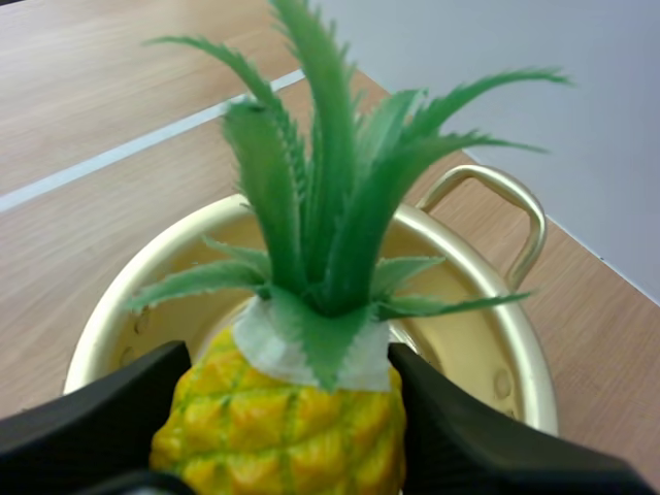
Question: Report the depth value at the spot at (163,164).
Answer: Looks like 27.0 cm.

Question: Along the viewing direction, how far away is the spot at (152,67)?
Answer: 32.2 cm, roughly.

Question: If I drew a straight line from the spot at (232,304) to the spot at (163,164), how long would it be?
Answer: Best guess: 12.6 cm.

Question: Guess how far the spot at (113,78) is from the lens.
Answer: Looks like 31.1 cm.

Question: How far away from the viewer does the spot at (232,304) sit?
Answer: It's about 20.4 cm away.

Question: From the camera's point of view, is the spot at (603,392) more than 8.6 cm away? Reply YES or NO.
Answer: YES.

